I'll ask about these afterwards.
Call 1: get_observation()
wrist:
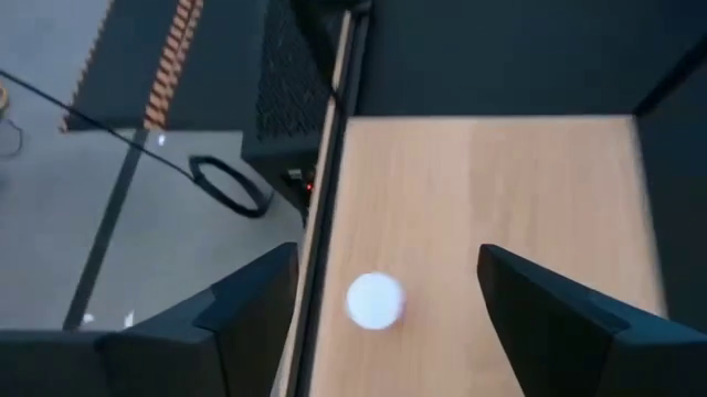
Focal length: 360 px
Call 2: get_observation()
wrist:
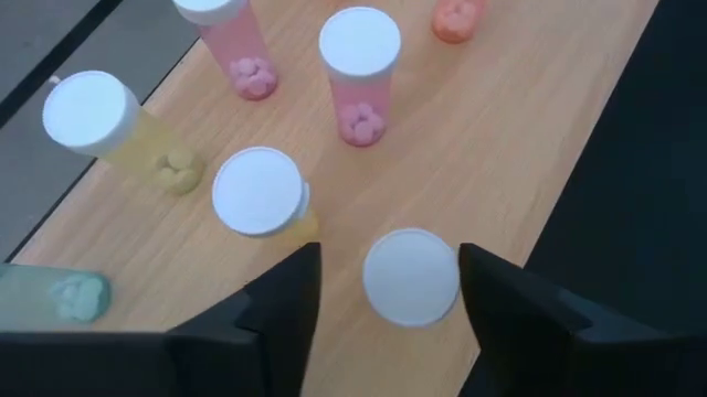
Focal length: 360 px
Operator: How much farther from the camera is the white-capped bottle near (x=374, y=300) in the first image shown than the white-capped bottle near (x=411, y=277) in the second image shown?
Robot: 7.2 centimeters
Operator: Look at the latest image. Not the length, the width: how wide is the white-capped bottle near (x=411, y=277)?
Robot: 2.7 centimeters
